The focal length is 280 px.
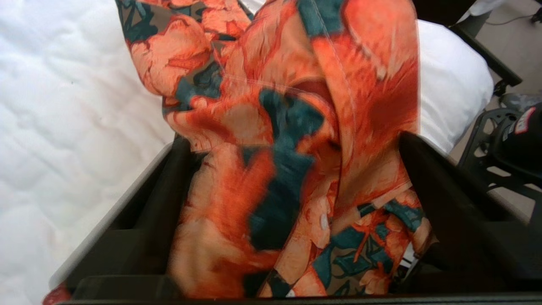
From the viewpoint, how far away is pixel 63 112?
1.116 feet

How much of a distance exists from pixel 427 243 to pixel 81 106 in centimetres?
50.6

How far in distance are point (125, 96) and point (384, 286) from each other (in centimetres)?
42.1

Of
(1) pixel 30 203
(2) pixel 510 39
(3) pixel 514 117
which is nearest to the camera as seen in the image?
(1) pixel 30 203

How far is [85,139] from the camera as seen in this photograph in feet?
1.103

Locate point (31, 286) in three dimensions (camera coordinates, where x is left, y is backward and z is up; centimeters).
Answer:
(25.2, -28.6, -13.8)

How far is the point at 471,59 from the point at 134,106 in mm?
563

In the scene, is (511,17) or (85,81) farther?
(511,17)

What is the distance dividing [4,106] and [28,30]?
106 millimetres

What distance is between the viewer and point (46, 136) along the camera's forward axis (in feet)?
1.079

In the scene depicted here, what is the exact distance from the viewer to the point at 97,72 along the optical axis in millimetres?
357

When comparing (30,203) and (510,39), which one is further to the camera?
(510,39)

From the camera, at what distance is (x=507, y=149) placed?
1.355ft

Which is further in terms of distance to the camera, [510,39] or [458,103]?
[510,39]

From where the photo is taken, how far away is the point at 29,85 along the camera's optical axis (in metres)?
0.343

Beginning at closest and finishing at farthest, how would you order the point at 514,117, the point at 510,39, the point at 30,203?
the point at 30,203, the point at 514,117, the point at 510,39

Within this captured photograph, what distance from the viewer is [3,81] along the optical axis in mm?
340

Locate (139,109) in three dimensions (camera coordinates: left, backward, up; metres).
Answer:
(0.171, -0.352, 0.059)

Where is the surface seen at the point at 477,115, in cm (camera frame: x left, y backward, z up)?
(-36.0, -47.7, 7.1)

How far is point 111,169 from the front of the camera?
0.332m

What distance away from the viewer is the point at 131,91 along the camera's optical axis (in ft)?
1.168

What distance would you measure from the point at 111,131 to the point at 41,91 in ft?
0.340

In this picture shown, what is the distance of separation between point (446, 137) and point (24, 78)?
606 mm
